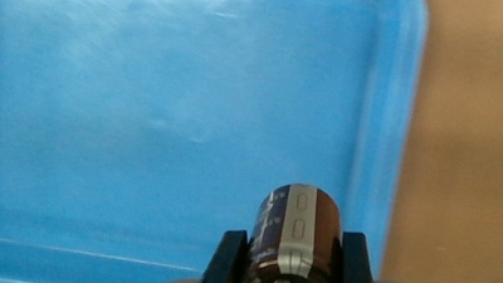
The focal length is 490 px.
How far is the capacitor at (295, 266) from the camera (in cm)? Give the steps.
Real size: about 2.6 cm
Endpoints: (248, 266), (341, 266)
Size in pixels = 341 - 248 = 93 px
Distance = focal length * real size / size in pixels = 490 * 2.6 / 93 = 13.7 cm
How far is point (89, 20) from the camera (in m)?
0.333
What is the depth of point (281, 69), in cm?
34.0
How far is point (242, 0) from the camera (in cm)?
33.1
